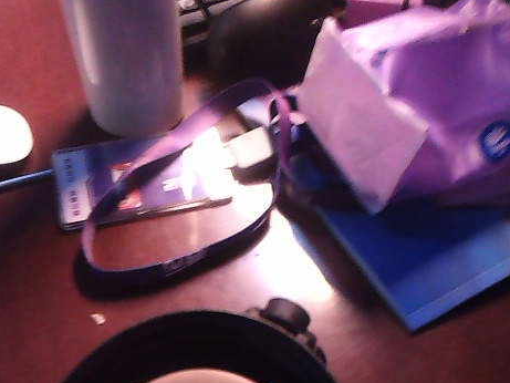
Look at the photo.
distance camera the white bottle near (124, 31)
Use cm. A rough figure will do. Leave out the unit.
28
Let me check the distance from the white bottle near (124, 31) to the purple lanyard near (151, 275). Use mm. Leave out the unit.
134
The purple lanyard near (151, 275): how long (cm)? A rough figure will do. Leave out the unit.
16
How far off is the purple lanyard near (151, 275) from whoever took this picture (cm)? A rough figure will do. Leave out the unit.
28
